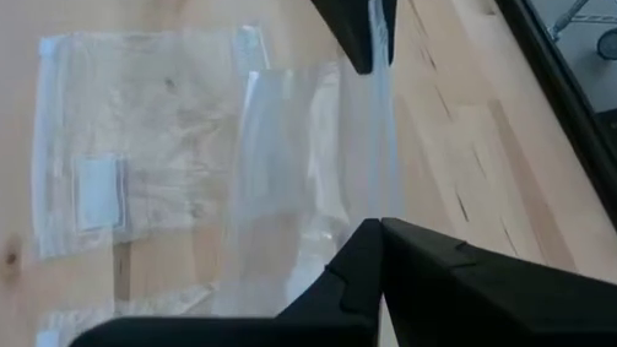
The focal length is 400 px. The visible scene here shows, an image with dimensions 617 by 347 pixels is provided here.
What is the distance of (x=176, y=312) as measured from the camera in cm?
22.9

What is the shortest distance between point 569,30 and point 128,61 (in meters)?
1.732

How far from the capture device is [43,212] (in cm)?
24.3

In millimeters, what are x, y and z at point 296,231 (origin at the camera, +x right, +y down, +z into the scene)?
(-7, 37, 258)

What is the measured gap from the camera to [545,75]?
1.125 feet

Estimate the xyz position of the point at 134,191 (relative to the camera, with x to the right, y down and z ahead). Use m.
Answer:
(-0.107, 0.011, 0.255)

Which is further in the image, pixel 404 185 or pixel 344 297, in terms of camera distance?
pixel 404 185

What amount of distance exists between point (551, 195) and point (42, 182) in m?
0.353

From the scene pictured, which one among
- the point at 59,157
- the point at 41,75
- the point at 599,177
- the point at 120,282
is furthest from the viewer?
the point at 599,177

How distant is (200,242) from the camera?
24.7 cm

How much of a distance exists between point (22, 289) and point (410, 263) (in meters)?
0.230

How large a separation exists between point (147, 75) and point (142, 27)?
4.6 cm

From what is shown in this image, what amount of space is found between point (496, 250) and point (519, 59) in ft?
0.643

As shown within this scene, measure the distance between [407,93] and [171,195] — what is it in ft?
0.641

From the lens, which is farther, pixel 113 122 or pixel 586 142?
pixel 586 142

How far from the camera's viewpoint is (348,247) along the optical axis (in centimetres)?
8.5

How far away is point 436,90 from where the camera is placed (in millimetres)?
326

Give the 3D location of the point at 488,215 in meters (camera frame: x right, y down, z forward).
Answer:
(0.132, 0.031, 0.282)

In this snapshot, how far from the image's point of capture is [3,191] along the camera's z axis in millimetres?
245

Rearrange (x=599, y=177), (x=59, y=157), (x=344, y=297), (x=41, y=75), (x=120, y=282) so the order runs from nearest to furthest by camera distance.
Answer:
(x=344, y=297) → (x=120, y=282) → (x=59, y=157) → (x=41, y=75) → (x=599, y=177)

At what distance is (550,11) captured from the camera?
1.516 metres

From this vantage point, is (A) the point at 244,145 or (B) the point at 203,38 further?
(B) the point at 203,38

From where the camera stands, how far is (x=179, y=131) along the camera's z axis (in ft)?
0.909
